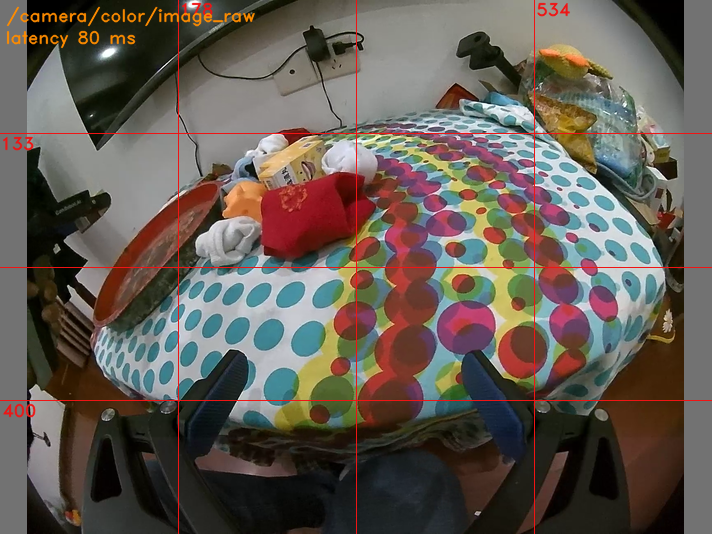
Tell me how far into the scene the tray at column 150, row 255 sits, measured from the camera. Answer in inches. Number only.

15

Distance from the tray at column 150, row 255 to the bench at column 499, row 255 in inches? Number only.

21

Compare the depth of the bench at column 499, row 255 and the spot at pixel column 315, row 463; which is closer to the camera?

bench at column 499, row 255

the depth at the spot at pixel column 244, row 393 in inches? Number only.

6

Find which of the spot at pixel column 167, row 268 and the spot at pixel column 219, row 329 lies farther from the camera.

spot at pixel column 167, row 268

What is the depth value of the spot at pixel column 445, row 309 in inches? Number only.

6

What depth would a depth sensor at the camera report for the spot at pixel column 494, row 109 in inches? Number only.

11

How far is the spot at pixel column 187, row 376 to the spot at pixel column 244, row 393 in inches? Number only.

3

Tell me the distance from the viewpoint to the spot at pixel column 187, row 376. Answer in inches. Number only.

6

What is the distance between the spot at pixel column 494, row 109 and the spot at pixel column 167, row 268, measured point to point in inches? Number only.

20

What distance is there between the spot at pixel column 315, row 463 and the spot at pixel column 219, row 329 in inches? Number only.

22

